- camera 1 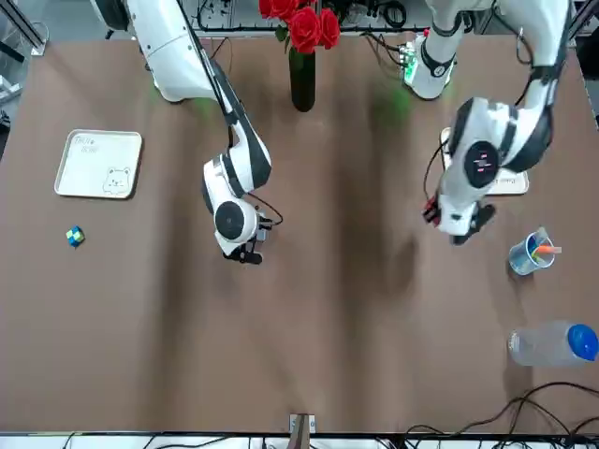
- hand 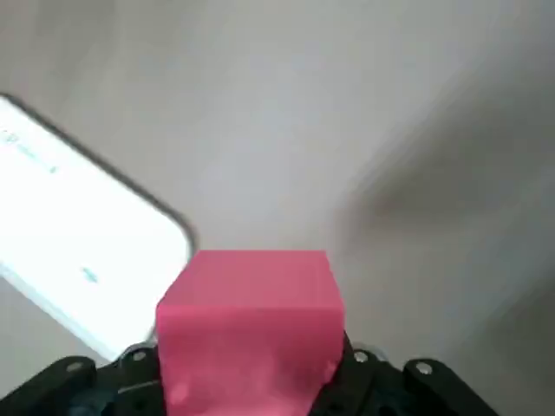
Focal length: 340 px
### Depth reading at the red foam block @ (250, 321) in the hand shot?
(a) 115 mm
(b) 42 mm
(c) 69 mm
(a)

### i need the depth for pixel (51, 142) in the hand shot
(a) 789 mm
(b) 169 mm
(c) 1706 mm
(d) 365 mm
(d)

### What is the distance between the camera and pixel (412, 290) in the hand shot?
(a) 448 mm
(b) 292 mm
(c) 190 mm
(b)

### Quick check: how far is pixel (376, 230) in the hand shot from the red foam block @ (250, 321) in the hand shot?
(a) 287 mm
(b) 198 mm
(b)

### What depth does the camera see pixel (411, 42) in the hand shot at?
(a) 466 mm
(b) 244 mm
(b)

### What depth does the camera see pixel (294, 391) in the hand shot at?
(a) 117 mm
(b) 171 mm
(a)

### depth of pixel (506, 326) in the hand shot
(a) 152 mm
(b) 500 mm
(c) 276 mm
(c)

